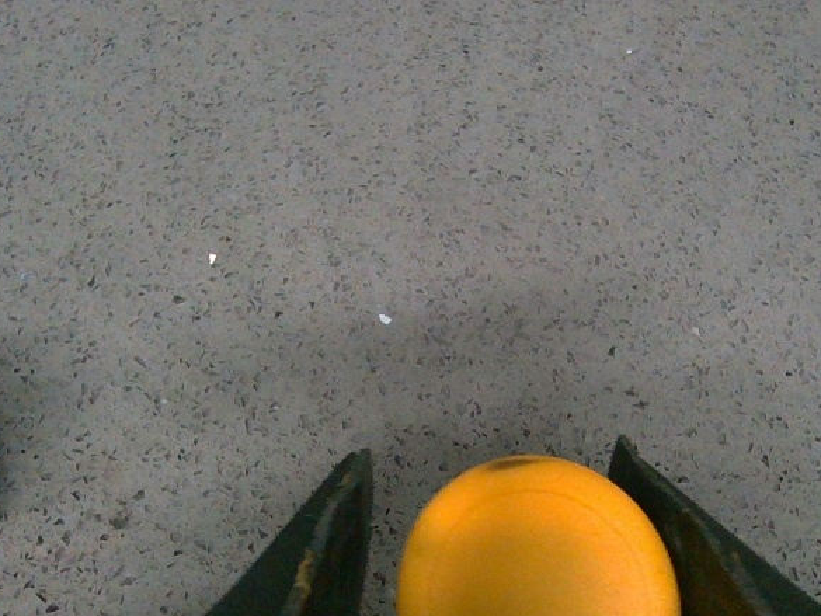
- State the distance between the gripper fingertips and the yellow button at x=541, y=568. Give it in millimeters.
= 31
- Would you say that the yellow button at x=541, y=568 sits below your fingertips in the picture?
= yes
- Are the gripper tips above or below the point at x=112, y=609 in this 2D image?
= above
